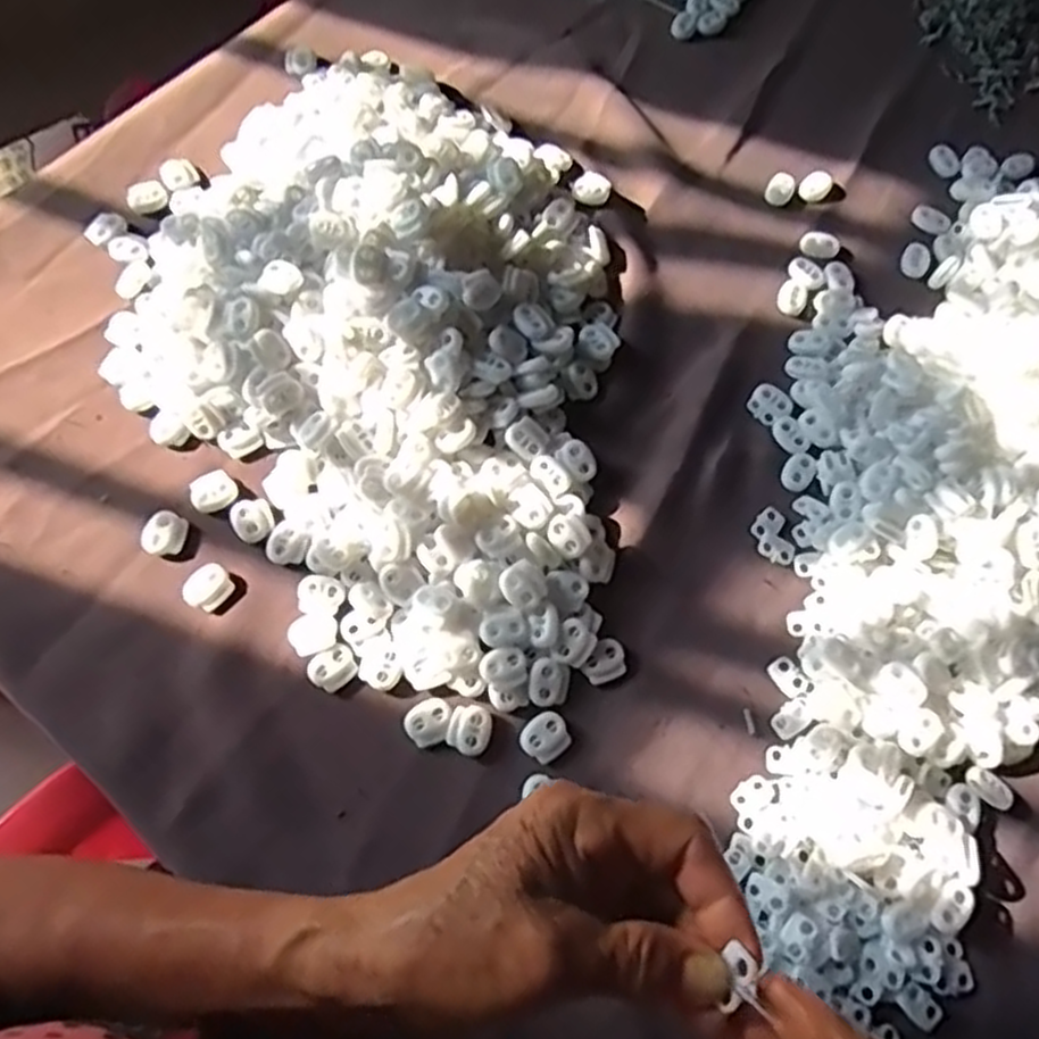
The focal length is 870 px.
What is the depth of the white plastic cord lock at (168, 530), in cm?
43.1
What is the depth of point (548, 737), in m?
0.40
